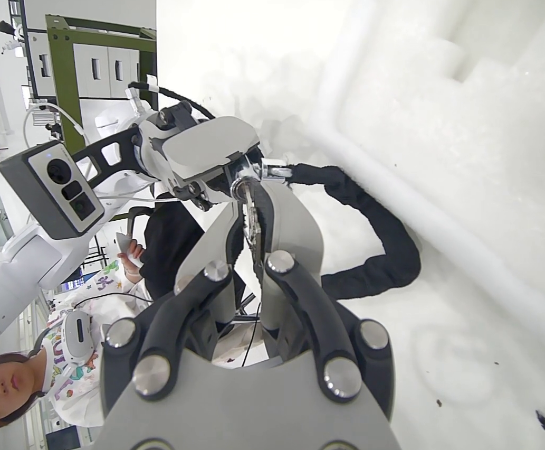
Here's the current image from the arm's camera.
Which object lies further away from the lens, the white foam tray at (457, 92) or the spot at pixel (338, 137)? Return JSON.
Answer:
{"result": "spot at pixel (338, 137)"}
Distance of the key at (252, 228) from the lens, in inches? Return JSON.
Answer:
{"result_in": 4.8}
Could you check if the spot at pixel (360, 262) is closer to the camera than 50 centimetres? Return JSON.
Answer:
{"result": true}
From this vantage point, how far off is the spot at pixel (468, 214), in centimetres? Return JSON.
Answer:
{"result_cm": 13.5}
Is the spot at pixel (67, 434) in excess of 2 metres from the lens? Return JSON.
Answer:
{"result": true}
